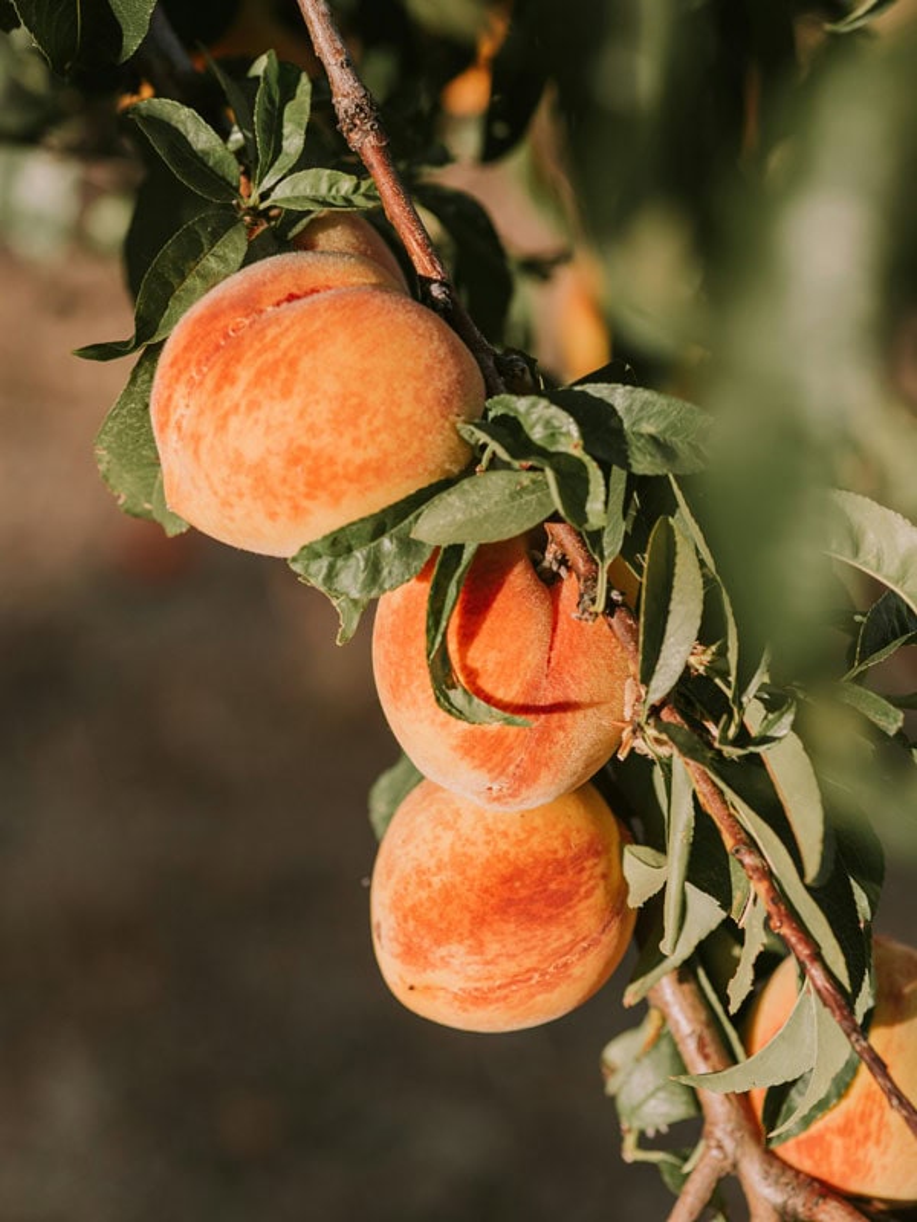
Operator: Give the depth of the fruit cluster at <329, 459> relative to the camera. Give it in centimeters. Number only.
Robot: 45.2
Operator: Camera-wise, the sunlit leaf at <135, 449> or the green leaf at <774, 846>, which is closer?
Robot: green leaf
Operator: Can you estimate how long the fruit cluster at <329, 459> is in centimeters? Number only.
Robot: 19.8
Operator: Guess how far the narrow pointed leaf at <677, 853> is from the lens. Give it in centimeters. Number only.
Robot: 46.7
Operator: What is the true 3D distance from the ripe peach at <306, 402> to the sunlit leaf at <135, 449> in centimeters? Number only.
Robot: 9.4
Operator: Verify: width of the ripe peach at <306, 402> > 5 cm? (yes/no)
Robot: yes
